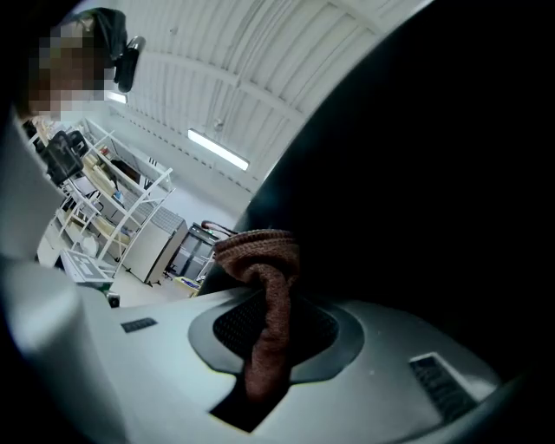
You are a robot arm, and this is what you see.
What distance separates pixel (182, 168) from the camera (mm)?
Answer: Approximately 2583 mm
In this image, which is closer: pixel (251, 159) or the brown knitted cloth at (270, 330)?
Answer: The brown knitted cloth at (270, 330)
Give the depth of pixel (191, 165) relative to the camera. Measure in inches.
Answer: Approximately 102.6 in
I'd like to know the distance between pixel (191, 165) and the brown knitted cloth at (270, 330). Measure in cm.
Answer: Approximately 351.2 cm
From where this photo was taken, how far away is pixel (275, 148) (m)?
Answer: Approximately 1.965 m
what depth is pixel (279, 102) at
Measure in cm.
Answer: Approximately 135.4 cm
